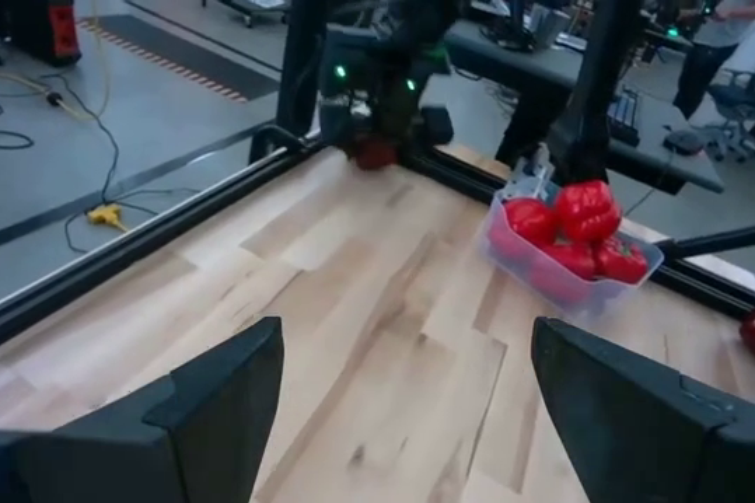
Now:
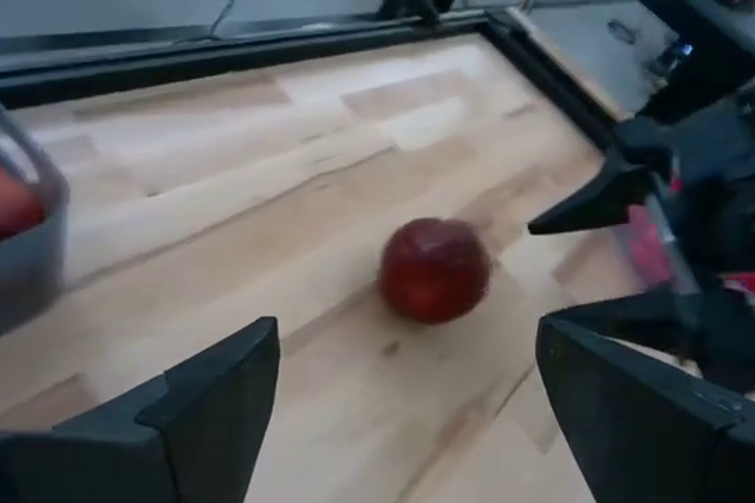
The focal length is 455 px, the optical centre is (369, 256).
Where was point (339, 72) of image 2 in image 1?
[232, 223]
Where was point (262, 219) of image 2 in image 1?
hidden
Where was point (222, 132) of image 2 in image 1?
[144, 321]
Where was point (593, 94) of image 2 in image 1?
[452, 155]
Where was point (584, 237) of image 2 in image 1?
[489, 282]
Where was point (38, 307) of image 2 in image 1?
out of view
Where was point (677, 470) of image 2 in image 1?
on the gripper
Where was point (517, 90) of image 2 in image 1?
[389, 177]
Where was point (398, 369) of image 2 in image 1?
[370, 472]
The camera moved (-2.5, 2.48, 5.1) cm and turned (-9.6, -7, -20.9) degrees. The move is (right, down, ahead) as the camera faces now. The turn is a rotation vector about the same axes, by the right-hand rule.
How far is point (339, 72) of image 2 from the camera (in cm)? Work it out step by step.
Same point in image 1: (232, 223)
Lens distortion: small
With the camera's turn undone = (232, 223) rotated by (9.6, 7, 20.9) degrees = (321, 111)
Shift in y = 111 - 72 = 39 px
Pixels from centre = 111 - 256 = -145 px
Depth = (focal length * move down - pixels from centre * move ahead) / shift = (455 * 2.48 - (-145) * 5.1) / 39 = (1128.4 - (-739.5)) / 39 = 1867.9 / 39 = 47.9 cm
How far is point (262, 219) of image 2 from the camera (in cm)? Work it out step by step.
Same point in image 1: hidden, so can't triangulate
Estimated depth ≈ 33.6 cm
